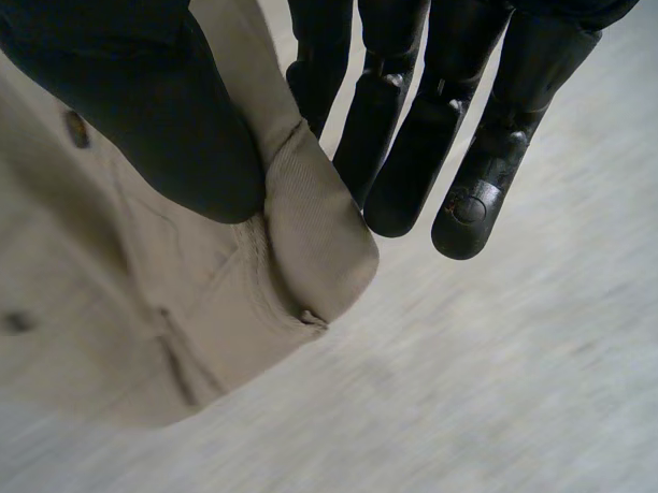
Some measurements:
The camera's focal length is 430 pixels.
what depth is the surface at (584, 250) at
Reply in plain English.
Estimated at 67.2 centimeters.

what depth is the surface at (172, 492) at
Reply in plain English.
Estimated at 47.4 centimeters.

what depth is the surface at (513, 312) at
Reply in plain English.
Estimated at 61.9 centimeters.

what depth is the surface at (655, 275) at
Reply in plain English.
Estimated at 67.7 centimeters.

